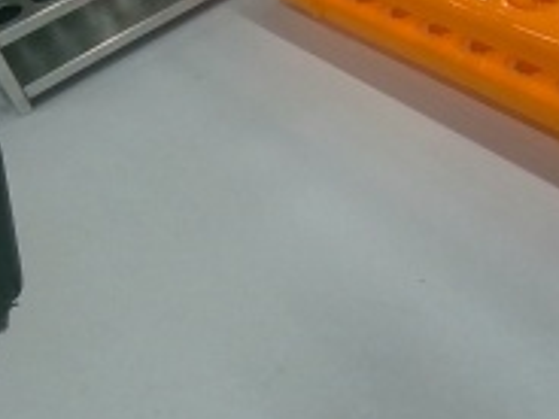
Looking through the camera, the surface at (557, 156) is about 24 cm away.
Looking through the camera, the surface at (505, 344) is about 20 cm away.
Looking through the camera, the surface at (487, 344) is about 20 cm away.
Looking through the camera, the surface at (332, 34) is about 32 cm away.
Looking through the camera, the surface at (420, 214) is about 23 cm away.
